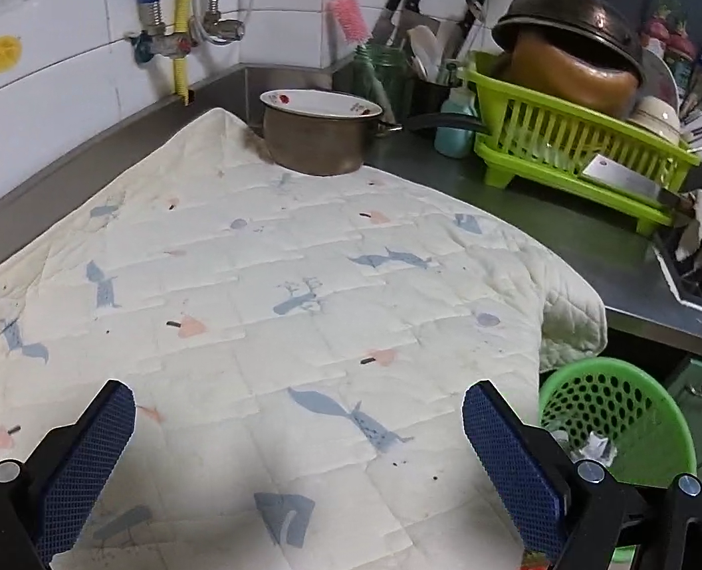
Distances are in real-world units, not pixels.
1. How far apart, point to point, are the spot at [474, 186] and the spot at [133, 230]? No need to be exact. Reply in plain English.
It comes to 51 centimeters.
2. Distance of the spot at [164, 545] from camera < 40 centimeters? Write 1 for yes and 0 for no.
1
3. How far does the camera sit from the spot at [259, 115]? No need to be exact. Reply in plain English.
I'd estimate 71 centimeters.
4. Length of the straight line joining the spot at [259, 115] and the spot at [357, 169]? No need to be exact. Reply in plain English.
Around 25 centimeters.
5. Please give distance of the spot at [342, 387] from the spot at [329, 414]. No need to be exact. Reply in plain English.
Somewhere around 3 centimeters.
